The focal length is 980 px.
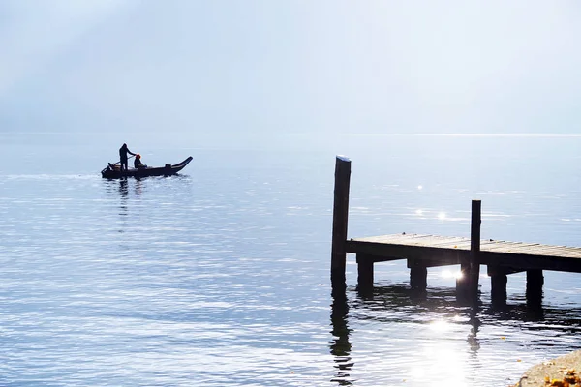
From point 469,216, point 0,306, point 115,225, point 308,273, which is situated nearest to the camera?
point 0,306

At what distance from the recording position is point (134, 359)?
20.2m

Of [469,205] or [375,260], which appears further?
[469,205]

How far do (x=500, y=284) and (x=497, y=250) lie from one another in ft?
5.43

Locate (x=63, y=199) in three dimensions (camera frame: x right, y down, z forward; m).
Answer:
(-15.26, 0.42, 65.81)

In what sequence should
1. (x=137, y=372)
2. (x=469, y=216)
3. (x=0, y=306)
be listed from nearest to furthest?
1. (x=137, y=372)
2. (x=0, y=306)
3. (x=469, y=216)

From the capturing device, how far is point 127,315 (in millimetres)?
24531

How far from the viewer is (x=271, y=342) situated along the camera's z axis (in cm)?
2169

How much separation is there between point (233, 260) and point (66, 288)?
8.01m

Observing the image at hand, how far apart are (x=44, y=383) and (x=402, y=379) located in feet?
22.2

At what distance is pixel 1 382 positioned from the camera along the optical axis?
18.5 m

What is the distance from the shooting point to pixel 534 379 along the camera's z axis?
14906mm

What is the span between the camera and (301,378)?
1872 cm

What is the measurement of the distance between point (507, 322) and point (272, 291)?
7.44 metres

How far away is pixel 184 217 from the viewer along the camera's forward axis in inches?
2090

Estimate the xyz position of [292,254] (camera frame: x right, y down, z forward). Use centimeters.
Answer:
(9, 233, 3709)

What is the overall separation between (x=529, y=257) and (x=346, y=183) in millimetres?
5913

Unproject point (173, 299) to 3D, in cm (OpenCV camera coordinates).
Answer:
(-320, 291, 2689)

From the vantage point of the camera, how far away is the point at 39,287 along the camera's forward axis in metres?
28.8

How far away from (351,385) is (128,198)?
48.8 metres

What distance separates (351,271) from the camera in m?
32.6

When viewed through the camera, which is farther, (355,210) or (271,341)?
(355,210)
